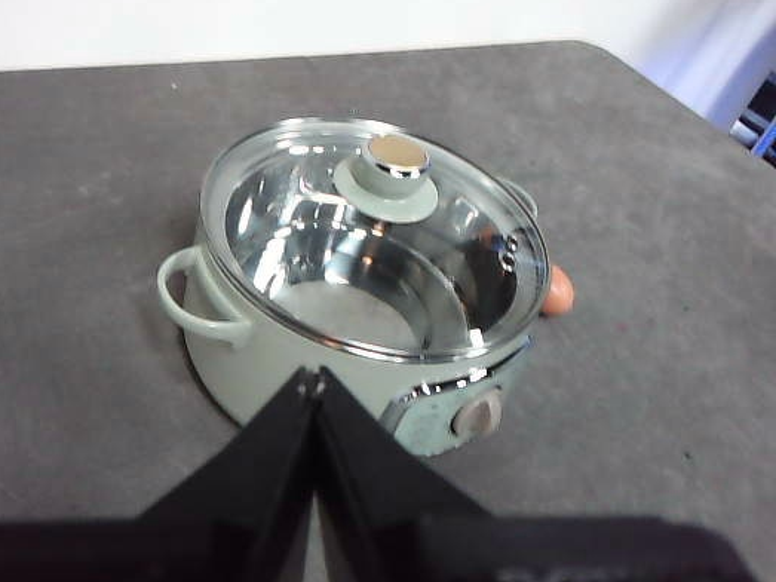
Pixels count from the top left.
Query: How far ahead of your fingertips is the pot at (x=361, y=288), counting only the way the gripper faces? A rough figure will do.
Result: about 408 mm
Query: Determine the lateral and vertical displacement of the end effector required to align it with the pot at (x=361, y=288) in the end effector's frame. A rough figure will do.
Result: right by 41 mm and down by 156 mm
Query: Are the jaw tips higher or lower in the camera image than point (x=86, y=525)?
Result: higher
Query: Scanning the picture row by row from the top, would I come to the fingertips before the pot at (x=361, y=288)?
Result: no
